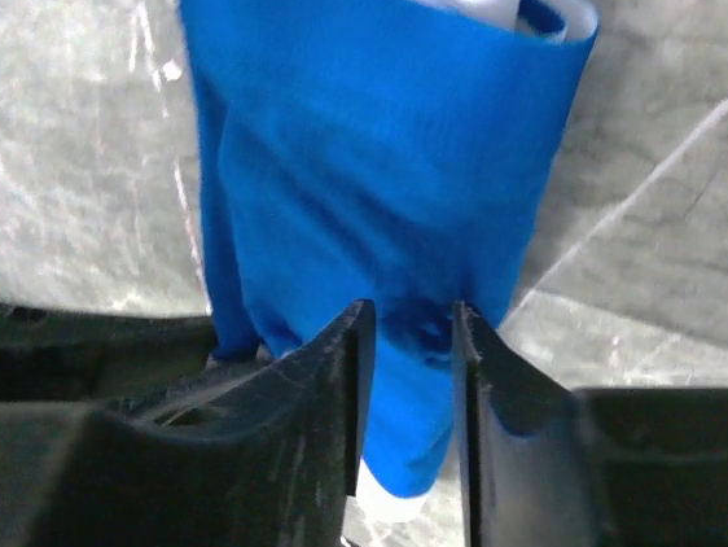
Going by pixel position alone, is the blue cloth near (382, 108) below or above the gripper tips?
The blue cloth near (382, 108) appears above the gripper tips in the image.
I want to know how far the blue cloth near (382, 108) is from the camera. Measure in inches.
Maybe 4.7 inches.
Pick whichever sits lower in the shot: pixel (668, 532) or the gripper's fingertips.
Pixel (668, 532) is lower in the shot.
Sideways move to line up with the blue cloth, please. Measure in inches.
My estimate is 0.2 inches to the left.
